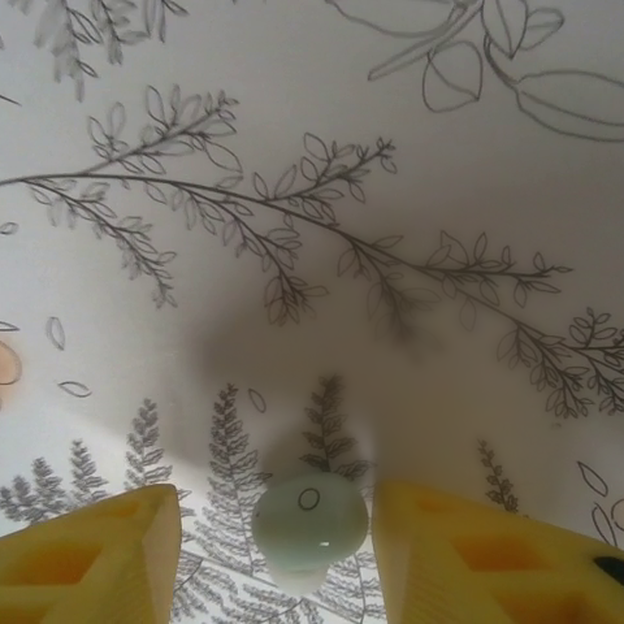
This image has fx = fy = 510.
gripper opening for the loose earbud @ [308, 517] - 21 mm
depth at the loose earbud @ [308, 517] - 89 mm
